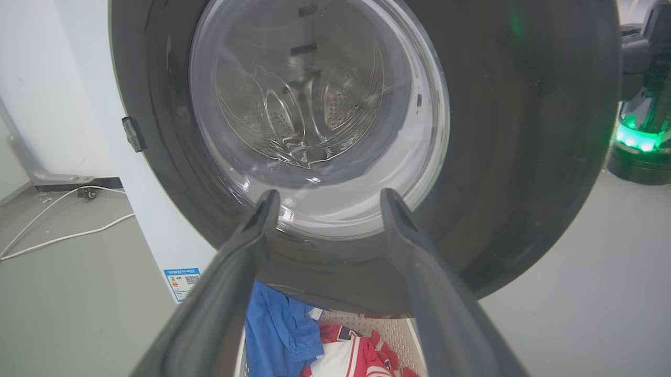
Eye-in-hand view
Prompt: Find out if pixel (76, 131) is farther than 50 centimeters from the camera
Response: Yes

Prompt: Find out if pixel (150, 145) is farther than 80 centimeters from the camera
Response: No

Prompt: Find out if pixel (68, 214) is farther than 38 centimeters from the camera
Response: Yes

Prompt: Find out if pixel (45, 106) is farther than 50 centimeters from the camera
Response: Yes

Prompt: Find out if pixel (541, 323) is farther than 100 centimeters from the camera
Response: No

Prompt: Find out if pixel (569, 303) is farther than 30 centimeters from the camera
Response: Yes

